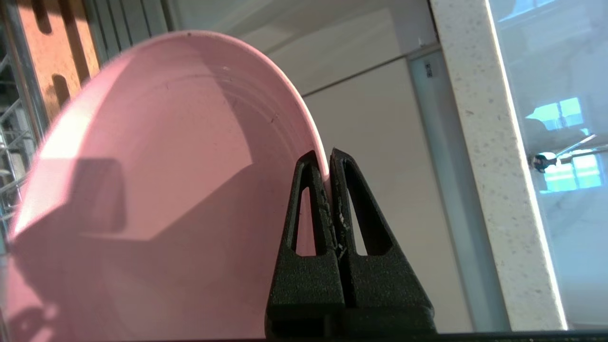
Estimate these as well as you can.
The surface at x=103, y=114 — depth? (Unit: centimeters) 18
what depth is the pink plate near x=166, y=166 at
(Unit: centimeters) 19
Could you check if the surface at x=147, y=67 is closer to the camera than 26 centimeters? Yes
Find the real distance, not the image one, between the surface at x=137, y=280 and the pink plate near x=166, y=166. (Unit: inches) 3
